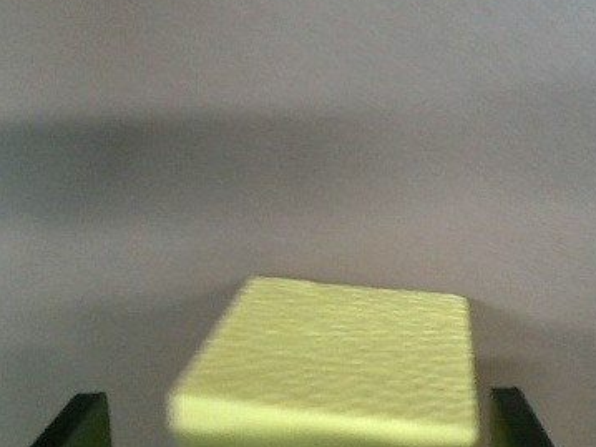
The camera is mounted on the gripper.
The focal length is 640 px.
The surface at (276, 95) and the surface at (122, 50) sit about five centimetres from each other.
In camera coordinates, the surface at (181, 255) has a depth of nineteen centimetres.
Seen from the camera, of the surface at (0, 412) and the surface at (30, 5) the further one is the surface at (0, 412).
